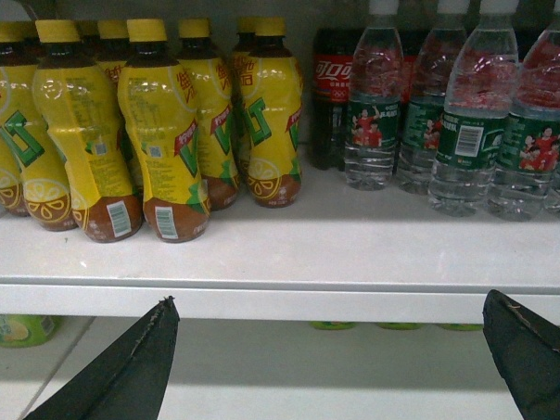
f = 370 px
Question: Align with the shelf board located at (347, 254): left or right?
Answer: Right

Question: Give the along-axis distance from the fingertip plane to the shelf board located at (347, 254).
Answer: 23.7 cm

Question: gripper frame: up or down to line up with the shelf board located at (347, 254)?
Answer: Down

